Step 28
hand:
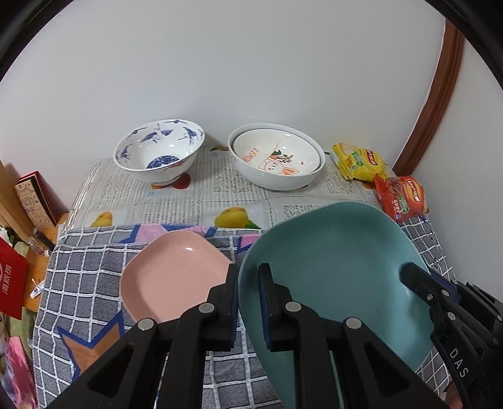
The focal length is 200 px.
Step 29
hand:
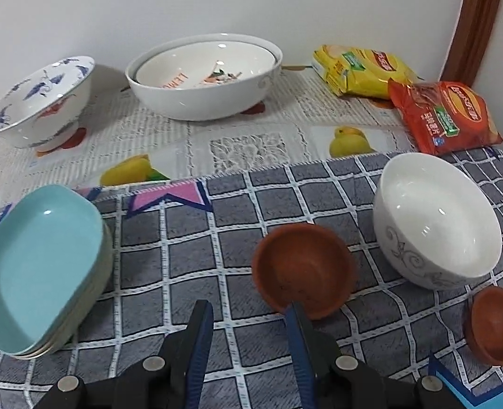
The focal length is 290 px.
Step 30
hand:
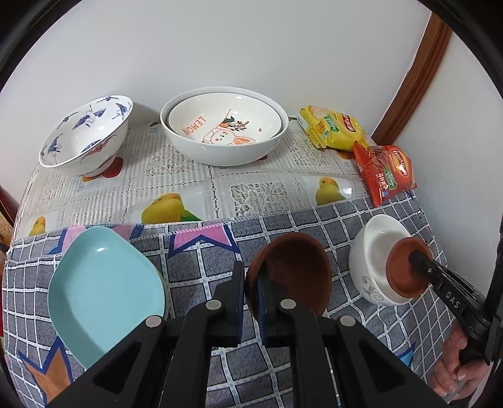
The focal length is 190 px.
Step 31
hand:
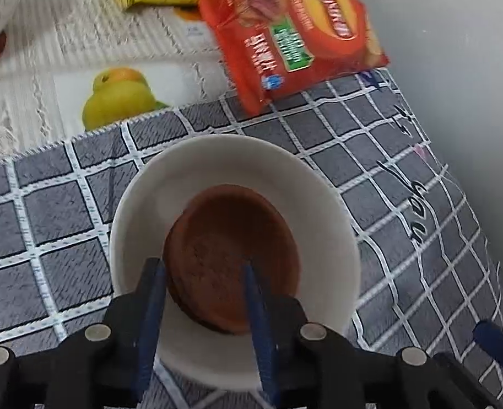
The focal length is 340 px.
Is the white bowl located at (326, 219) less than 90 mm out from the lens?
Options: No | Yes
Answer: No
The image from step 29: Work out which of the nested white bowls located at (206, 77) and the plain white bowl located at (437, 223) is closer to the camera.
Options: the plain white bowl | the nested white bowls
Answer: the plain white bowl
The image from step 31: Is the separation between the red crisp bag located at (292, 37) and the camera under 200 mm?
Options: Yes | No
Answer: No
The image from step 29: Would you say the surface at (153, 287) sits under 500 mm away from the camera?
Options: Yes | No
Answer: Yes
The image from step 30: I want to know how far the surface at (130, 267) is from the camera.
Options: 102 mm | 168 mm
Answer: 168 mm
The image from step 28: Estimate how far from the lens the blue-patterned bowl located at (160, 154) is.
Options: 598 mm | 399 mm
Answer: 399 mm
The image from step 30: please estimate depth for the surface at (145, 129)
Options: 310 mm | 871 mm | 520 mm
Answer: 310 mm
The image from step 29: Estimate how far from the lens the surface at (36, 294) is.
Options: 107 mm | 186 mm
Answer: 186 mm
